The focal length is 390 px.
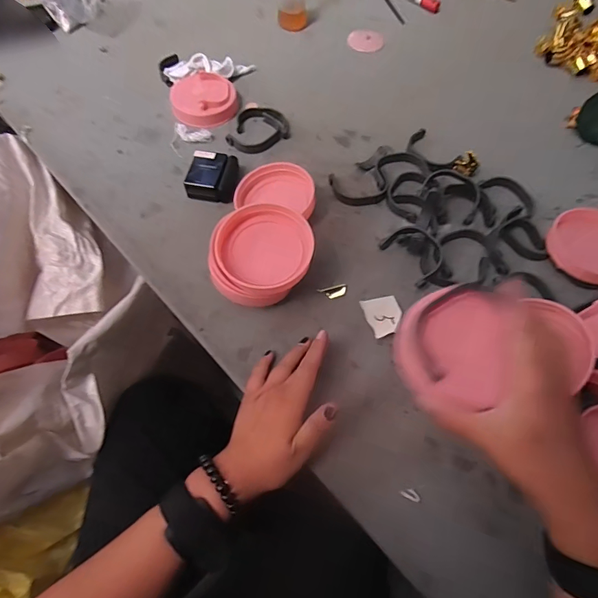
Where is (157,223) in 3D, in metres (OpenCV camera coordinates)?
(-0.176, -0.094, 0.483)

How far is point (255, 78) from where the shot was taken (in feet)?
1.994

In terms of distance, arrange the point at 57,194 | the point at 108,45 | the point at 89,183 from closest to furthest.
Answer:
the point at 89,183 → the point at 57,194 → the point at 108,45

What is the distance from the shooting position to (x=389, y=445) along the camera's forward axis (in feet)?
1.197

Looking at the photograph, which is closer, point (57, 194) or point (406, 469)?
point (406, 469)

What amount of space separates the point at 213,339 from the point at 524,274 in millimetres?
359

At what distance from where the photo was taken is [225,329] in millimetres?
416

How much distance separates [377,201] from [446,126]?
0.179 m

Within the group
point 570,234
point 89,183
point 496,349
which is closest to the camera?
point 496,349

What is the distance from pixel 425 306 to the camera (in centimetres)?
29.8

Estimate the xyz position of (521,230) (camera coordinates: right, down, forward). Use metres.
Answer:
(0.278, -0.085, 0.486)

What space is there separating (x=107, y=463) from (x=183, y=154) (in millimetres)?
421

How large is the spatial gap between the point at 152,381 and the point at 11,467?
0.574ft

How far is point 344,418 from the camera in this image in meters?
0.374

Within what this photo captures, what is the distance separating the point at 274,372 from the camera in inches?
15.04

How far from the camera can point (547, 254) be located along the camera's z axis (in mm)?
465

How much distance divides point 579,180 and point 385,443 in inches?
18.20

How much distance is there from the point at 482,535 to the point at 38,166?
0.700 meters

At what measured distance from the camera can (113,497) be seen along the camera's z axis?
49.2 cm

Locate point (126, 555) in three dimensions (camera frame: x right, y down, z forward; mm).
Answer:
(-126, 187, 284)

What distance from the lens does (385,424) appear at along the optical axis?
374mm

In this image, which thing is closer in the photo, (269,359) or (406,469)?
(406,469)

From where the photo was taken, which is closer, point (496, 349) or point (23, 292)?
point (496, 349)
